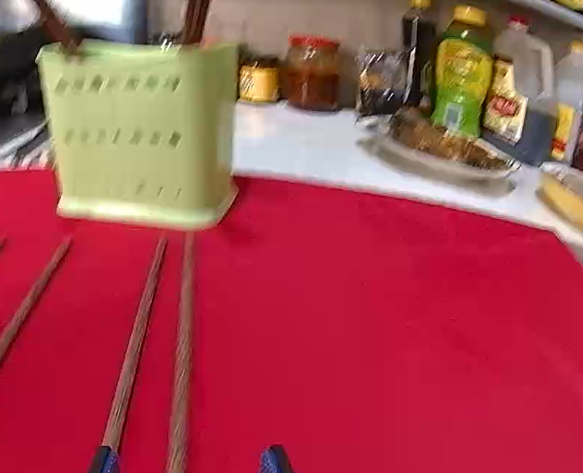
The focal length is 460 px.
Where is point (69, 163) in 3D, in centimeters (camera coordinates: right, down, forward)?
(-17.0, -6.4, 32.8)

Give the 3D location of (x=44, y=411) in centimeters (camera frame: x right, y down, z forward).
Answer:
(-10.8, 7.5, 16.9)

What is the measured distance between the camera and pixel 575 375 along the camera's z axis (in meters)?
0.242

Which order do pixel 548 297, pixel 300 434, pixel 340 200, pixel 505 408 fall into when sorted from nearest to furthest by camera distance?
pixel 300 434, pixel 505 408, pixel 548 297, pixel 340 200

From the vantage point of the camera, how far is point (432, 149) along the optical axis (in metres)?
0.545

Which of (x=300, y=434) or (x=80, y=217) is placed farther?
(x=80, y=217)

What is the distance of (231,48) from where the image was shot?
0.309 m

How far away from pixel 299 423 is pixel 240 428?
0.087 ft

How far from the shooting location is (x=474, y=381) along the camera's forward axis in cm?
22.6

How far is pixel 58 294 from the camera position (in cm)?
24.5

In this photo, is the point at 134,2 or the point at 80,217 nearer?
the point at 80,217

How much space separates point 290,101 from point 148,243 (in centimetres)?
53.6

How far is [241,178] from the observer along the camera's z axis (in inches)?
16.94

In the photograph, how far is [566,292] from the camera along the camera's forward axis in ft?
1.085

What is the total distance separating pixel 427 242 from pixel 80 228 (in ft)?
0.886

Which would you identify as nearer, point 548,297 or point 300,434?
point 300,434

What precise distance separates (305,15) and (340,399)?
0.736 m

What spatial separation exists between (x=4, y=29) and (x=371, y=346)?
37.28 inches

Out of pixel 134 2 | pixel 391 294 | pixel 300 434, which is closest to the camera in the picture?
pixel 300 434

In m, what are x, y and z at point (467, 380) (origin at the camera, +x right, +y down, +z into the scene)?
(0.098, 0.071, 0.225)

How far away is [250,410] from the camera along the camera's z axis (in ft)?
0.620

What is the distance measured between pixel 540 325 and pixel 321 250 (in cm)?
16.7

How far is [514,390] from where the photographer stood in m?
0.223
